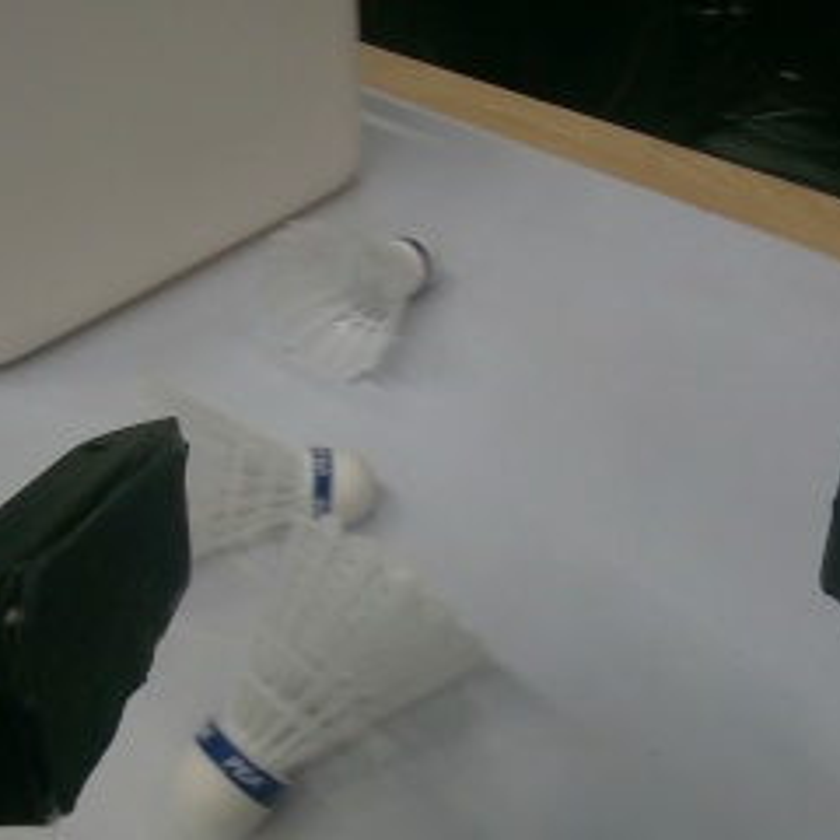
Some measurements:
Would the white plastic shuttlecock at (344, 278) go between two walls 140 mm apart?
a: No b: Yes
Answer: b
